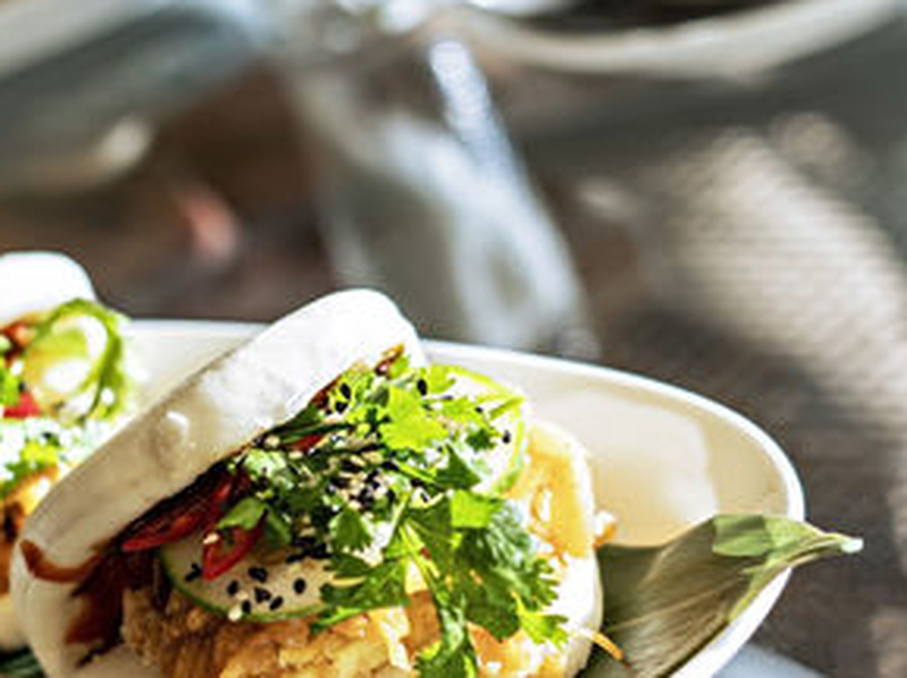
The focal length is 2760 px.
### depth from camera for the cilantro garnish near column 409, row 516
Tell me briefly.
51.4 centimetres or so.

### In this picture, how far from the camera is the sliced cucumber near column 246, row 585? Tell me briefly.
Maybe 52.9 centimetres.

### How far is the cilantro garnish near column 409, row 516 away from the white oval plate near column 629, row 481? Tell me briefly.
Estimated: 6.5 centimetres.

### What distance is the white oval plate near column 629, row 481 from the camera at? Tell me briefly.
About 55.8 centimetres.

